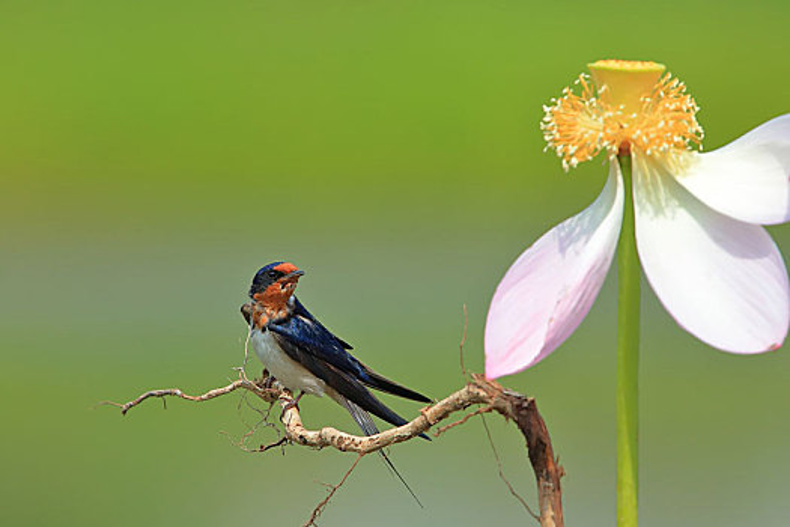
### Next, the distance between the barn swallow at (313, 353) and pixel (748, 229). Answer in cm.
39.2 cm

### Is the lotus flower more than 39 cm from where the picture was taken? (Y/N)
Y

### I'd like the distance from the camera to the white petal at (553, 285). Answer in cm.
88.9 cm

